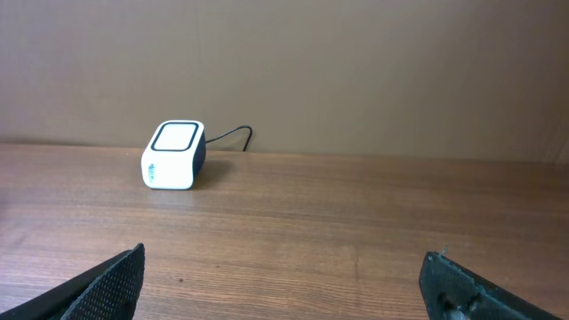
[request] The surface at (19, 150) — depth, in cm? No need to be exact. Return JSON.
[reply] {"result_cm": 66}
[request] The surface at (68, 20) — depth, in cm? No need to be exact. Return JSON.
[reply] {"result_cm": 57}
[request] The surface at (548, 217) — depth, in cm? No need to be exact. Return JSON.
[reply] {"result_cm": 43}
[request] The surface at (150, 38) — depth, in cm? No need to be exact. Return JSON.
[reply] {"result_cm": 57}
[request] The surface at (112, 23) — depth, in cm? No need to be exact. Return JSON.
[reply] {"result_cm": 56}
